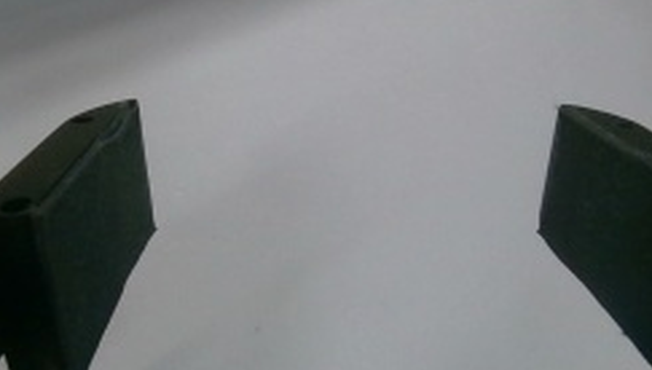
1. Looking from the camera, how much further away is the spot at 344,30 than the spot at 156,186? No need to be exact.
61 mm
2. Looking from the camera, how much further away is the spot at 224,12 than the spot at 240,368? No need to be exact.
64 mm
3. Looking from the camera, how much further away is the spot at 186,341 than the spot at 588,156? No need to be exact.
66 mm
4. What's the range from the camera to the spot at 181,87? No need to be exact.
205 mm
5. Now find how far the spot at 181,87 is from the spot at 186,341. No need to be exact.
90 mm
